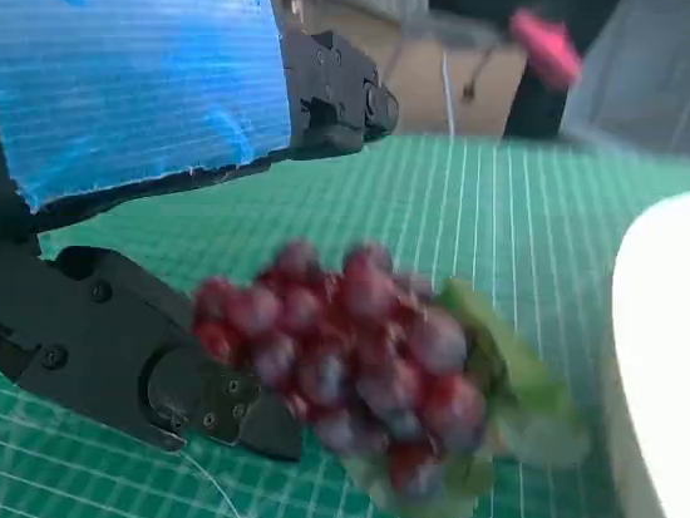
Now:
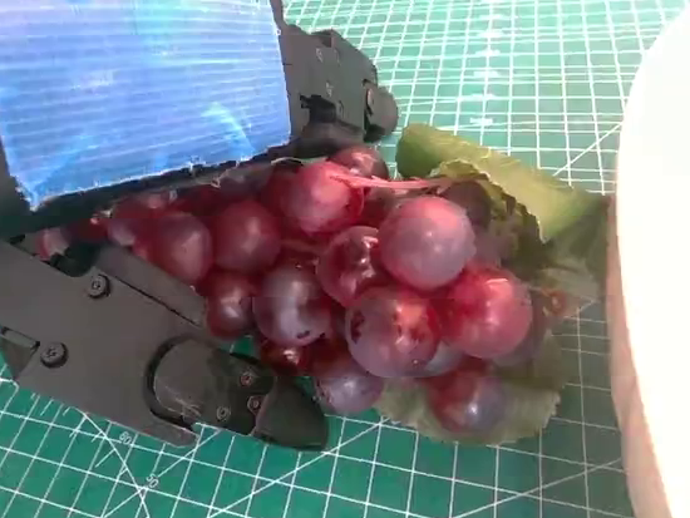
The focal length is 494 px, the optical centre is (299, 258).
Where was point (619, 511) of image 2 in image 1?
out of view
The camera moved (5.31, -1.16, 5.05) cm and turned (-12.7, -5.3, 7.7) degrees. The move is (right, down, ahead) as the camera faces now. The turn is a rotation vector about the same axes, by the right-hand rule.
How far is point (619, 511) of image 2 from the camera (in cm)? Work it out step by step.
Match in image 1: out of view, so can't triangulate
Estimated depth ≈ 11.7 cm
